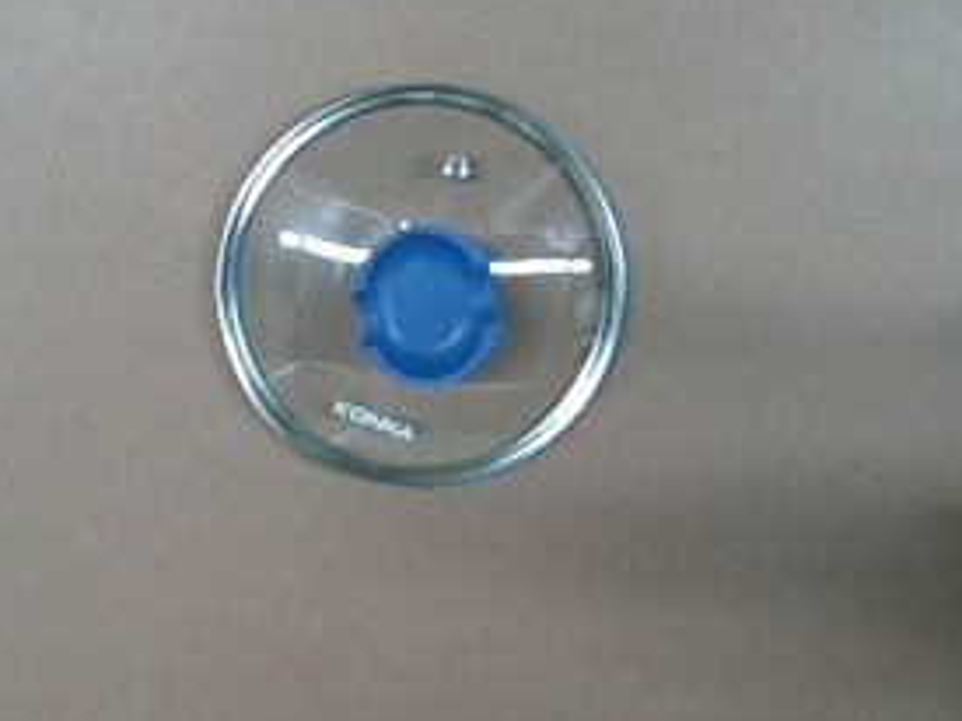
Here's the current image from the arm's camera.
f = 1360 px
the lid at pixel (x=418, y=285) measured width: 173 millimetres
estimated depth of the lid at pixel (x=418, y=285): 527 millimetres
